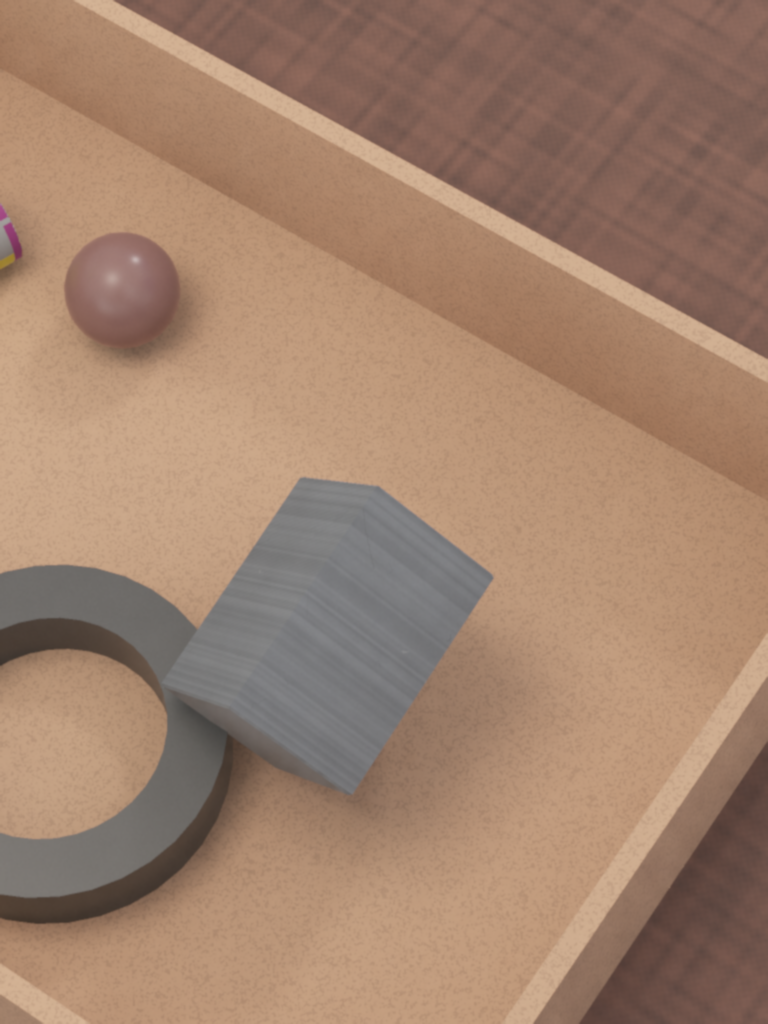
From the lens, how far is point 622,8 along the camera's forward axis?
3.548 feet

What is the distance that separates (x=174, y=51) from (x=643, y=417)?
20.0 centimetres

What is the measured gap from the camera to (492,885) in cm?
92.1

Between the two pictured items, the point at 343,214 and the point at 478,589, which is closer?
the point at 478,589

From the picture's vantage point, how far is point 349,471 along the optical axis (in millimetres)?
991

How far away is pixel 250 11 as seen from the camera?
1085 millimetres

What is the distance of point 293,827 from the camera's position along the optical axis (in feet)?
3.057

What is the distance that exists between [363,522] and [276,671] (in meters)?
0.052

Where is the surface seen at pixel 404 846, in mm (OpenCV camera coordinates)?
(7, 106, 928)

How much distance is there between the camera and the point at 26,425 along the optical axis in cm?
100.3

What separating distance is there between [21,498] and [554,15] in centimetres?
27.3

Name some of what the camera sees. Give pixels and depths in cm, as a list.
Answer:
- box (328, 631): 87.1 cm

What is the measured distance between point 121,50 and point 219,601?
20.8 cm

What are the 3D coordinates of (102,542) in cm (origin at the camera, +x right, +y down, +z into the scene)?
(-9.4, 1.0, 98.1)

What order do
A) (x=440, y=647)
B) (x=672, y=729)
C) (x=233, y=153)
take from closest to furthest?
1. (x=440, y=647)
2. (x=672, y=729)
3. (x=233, y=153)

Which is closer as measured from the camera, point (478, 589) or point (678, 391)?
point (478, 589)

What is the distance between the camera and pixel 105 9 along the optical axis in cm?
99.4

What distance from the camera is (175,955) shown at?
35.95 inches
